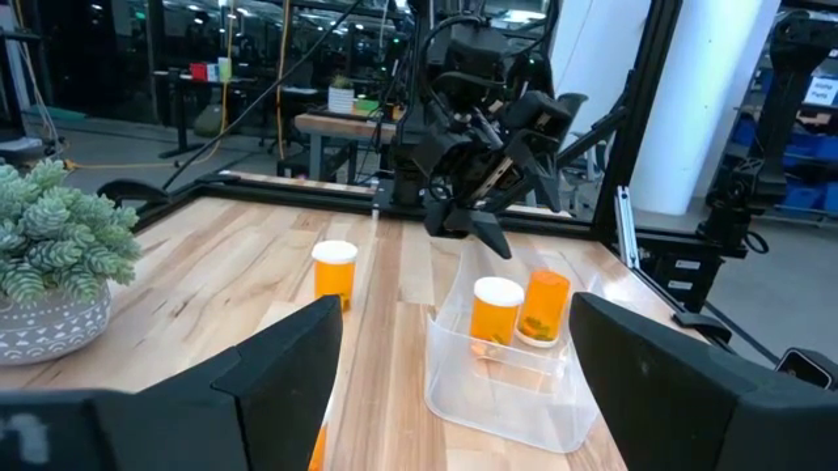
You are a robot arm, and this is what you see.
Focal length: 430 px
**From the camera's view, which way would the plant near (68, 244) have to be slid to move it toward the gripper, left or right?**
right

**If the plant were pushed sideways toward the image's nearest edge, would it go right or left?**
left

